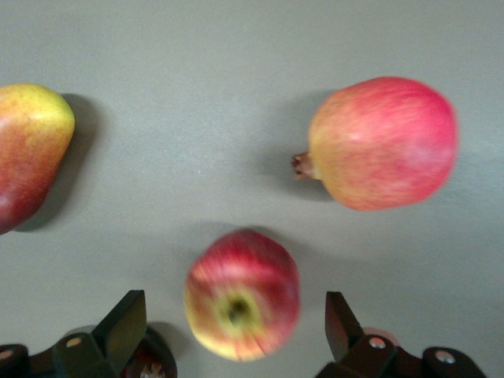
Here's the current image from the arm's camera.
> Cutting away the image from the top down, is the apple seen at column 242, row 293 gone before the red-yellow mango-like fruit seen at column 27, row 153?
no
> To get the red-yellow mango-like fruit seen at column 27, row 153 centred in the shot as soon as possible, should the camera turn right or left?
left
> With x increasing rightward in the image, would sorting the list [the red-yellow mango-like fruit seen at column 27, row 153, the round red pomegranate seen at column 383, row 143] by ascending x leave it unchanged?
yes
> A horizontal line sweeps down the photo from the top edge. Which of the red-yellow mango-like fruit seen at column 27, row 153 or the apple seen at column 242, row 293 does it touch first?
the red-yellow mango-like fruit
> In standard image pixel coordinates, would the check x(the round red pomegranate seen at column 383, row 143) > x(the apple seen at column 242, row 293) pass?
yes
